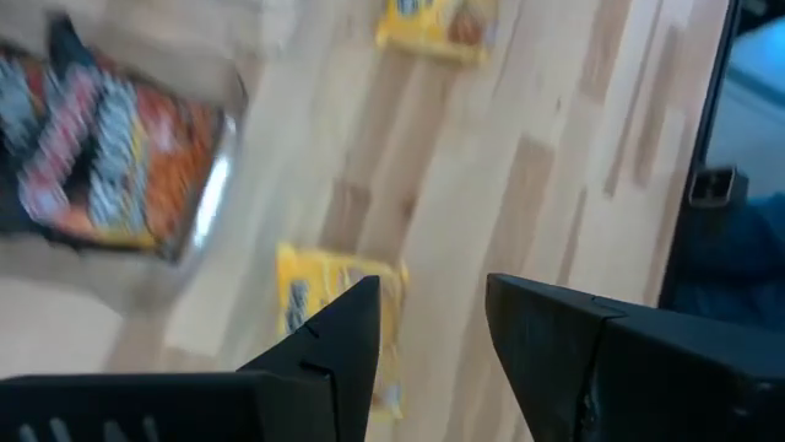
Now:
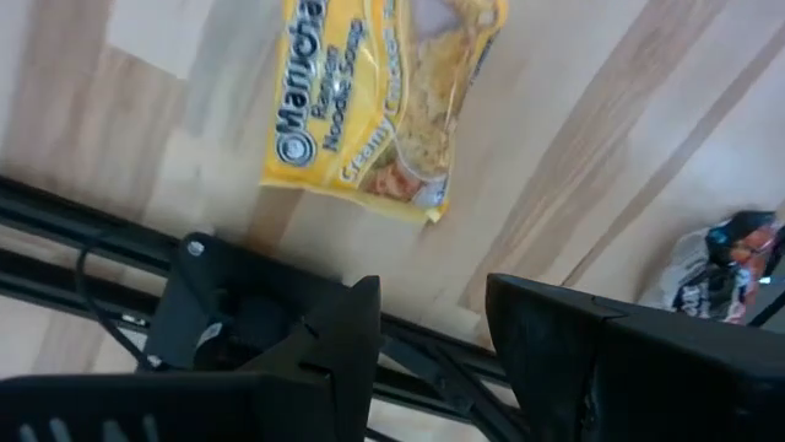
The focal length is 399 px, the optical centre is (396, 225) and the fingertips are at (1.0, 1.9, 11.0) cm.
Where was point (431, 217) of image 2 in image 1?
[396, 416]
